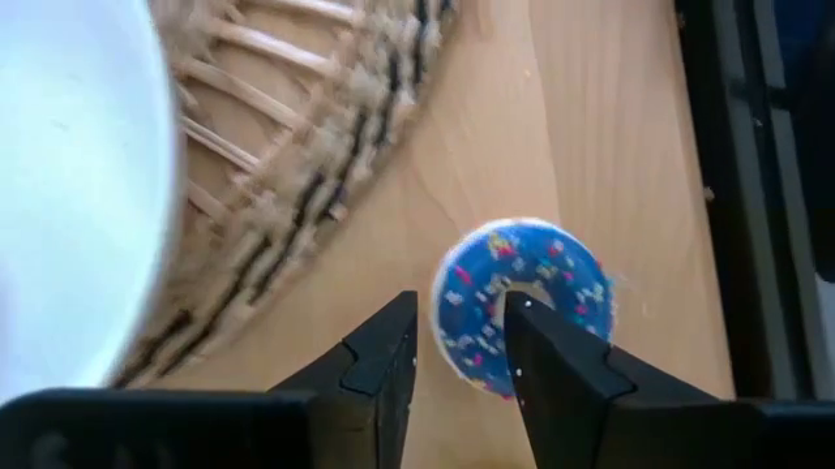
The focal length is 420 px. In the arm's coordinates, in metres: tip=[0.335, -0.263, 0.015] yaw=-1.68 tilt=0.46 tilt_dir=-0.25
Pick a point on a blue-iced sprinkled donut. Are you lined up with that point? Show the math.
Blue-iced sprinkled donut: pixel (542, 293)
Where the gripper would land: (460, 312)
Error right in the picture ≈ 0.020 m
Error up in the picture ≈ 0.005 m
Picture right, in the arm's axes = (cos(yaw), sin(yaw)) = (cos(-1.68), sin(-1.68)) = (-0.109, -0.994)
Picture up, in the arm's axes = (-sin(yaw), cos(yaw)) = (0.994, -0.109)
Move = error right × picture right + error up × picture up = 0.020 × (-0.109, -0.994) + 0.005 × (0.994, -0.109) = (0.003, -0.020) m
Target = tip + move = (0.335, -0.263) + (0.003, -0.020) = (0.338, -0.283) m
Length of the move = √(0.003² + (-0.020)²) = 0.02022 m
Lined up (within 0.02 m)? 0.02022 ≥ 0.02, so no
